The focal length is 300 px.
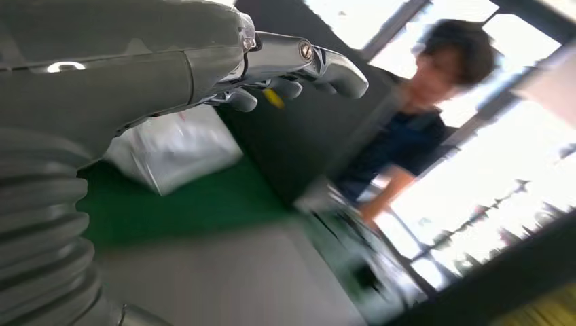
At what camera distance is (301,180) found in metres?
0.445
